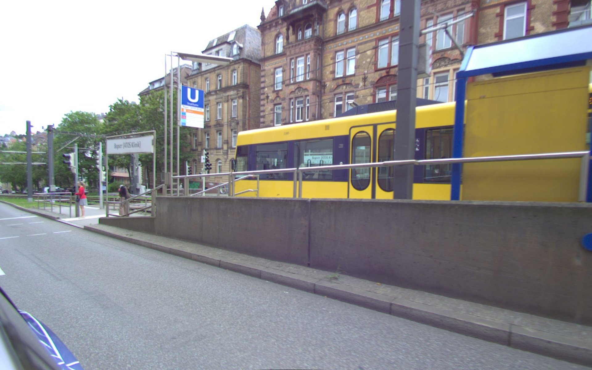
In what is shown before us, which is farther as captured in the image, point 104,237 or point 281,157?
point 281,157

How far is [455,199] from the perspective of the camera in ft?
11.7

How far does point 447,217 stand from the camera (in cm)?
356

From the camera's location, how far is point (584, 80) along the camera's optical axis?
3.04 metres

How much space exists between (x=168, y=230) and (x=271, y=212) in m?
3.84

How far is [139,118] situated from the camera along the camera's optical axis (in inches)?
1655

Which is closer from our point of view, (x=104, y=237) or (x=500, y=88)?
(x=500, y=88)

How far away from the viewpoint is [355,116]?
798 cm

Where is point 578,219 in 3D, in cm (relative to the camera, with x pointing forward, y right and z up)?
(282, 263, -31)

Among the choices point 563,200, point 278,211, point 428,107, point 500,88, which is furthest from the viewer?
point 428,107

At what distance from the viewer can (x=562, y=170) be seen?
3187 mm

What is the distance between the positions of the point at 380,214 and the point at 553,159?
1.90 meters

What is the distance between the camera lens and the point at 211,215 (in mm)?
6638

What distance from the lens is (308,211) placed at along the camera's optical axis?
4893mm

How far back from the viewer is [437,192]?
21.6 feet

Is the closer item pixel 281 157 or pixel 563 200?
pixel 563 200

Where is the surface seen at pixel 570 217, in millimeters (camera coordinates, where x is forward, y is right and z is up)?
(2870, 2606, -300)

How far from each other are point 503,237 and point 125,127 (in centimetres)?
4724

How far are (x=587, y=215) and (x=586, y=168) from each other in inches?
21.5

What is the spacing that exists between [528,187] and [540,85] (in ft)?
3.50

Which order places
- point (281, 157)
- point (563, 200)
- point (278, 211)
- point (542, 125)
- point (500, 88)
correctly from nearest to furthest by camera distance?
1. point (563, 200)
2. point (542, 125)
3. point (500, 88)
4. point (278, 211)
5. point (281, 157)

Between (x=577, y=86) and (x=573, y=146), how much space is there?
1.91 feet

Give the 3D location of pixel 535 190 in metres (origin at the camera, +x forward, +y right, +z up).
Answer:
(3.31, 2.62, -0.07)
